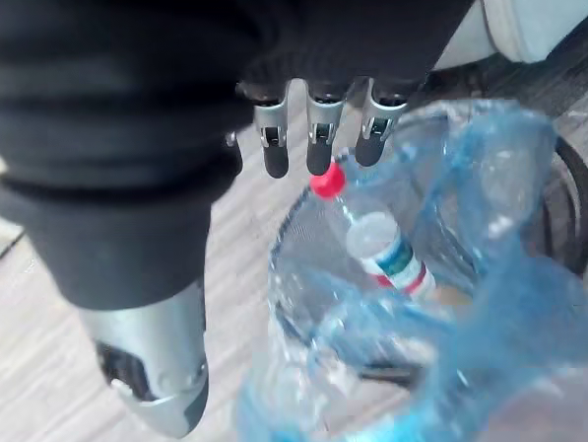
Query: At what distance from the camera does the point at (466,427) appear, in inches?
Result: Looks like 6.2 inches.
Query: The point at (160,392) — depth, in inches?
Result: Looks like 5.1 inches.
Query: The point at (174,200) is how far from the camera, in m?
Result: Maybe 0.086 meters.
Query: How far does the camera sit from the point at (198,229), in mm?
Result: 102 millimeters or so.
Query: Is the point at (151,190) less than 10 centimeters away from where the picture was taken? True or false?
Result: True
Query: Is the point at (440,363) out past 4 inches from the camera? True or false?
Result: True
